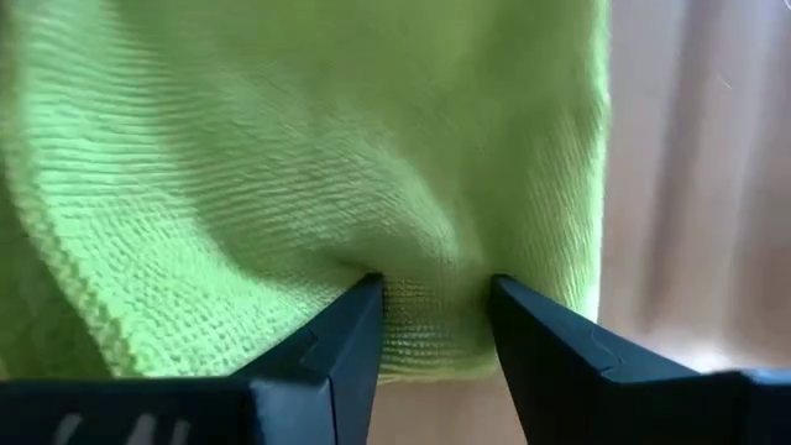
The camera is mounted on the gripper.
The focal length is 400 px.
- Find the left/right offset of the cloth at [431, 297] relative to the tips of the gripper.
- Estimate: 0.3 cm left.
